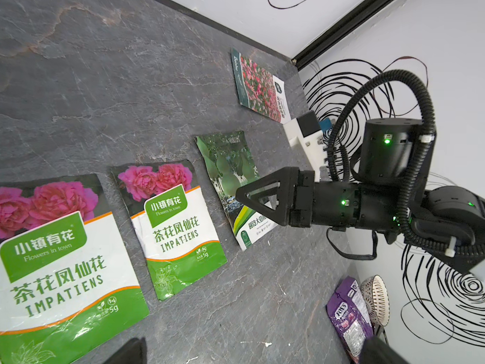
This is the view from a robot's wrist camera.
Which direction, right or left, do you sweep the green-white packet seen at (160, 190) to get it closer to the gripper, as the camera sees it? Right
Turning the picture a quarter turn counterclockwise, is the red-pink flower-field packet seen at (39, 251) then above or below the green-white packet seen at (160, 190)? Below
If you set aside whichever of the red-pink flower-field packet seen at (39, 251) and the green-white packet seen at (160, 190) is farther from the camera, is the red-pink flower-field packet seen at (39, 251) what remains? Yes
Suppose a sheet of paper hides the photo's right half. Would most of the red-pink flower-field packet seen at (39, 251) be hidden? No
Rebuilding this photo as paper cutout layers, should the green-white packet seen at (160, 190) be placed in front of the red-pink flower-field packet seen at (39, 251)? No
